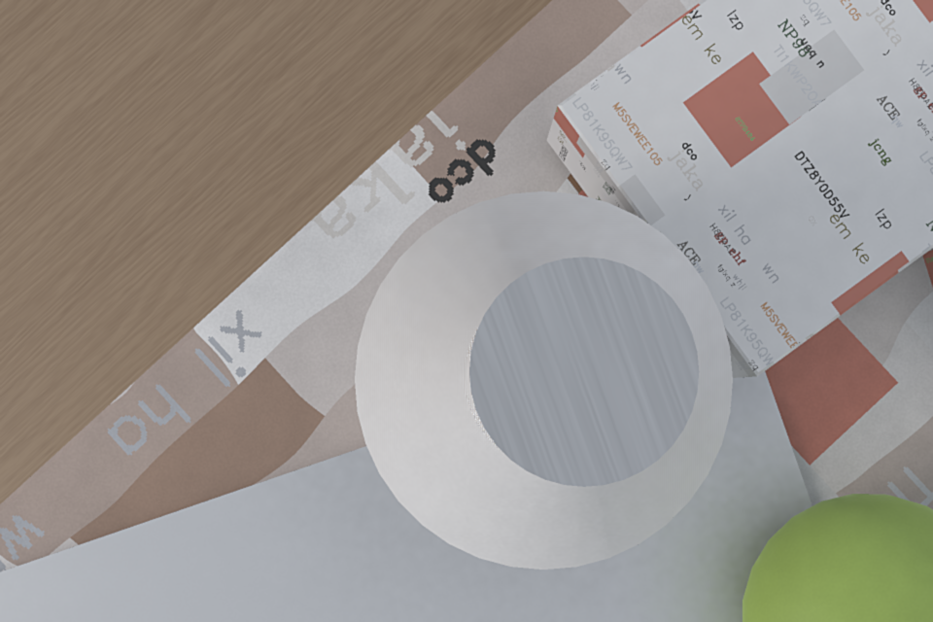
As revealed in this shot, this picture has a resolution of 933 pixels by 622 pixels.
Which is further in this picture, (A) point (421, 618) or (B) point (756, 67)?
(A) point (421, 618)

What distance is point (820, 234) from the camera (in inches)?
17.77

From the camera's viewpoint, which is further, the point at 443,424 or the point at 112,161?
the point at 112,161

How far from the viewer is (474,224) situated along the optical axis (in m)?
0.319

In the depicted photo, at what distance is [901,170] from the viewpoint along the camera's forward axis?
45.2 centimetres

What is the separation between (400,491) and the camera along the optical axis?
0.322m

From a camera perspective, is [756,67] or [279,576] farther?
[279,576]

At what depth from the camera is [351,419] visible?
0.515 m

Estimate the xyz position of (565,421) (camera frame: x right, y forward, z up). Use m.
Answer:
(0.013, 0.213, -0.014)

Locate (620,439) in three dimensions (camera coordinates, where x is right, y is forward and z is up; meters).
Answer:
(0.020, 0.212, -0.017)

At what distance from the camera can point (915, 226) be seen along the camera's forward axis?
45.1 cm

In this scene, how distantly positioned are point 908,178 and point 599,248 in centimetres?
18.3

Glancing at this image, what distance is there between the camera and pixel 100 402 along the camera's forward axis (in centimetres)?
139.2

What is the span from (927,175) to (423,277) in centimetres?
19.8

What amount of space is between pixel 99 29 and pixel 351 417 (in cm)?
97.6

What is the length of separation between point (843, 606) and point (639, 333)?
0.844ft

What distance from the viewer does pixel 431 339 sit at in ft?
0.961
